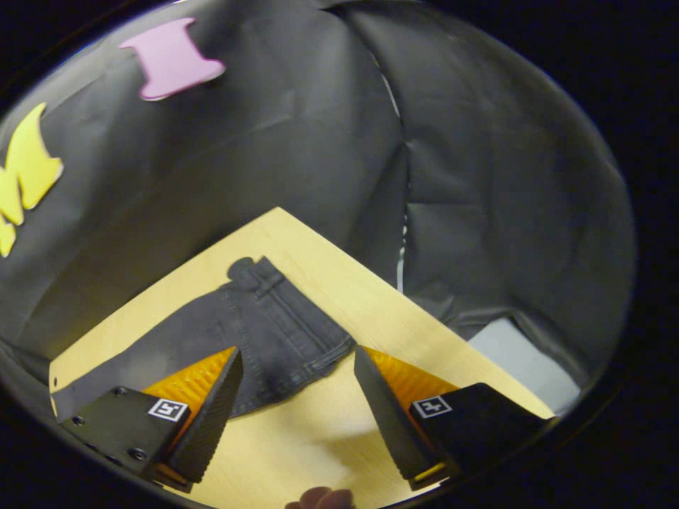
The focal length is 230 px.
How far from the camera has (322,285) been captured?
0.260m

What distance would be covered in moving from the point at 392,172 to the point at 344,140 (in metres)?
0.186

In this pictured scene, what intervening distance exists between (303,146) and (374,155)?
0.198m

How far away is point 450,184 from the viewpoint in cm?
55.9

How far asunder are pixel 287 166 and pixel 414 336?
1.496 ft

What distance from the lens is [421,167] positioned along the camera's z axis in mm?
564

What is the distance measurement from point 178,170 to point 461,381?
56.9cm

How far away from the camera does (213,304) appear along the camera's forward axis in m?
0.264

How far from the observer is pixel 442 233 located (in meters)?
0.676

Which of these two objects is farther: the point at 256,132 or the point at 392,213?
the point at 392,213

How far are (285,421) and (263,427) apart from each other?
23 mm

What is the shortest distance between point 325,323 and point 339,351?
0.038 m

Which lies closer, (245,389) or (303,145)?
(245,389)

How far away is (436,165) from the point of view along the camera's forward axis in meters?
0.539

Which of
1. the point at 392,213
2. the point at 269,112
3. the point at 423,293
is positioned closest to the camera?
the point at 269,112

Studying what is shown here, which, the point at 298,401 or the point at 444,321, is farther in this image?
the point at 444,321

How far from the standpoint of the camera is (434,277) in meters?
0.799

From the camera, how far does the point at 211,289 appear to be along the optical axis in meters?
0.298

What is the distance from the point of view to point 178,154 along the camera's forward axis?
1.069 ft

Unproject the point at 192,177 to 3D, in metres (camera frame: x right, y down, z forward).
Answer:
(-0.292, -0.185, 0.366)

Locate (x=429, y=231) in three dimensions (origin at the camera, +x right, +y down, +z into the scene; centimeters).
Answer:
(29.3, -8.3, 68.9)

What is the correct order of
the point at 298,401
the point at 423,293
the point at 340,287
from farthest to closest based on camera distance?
1. the point at 423,293
2. the point at 340,287
3. the point at 298,401

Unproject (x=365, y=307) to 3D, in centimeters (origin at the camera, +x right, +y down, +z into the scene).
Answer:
(2.8, 6.1, 22.5)
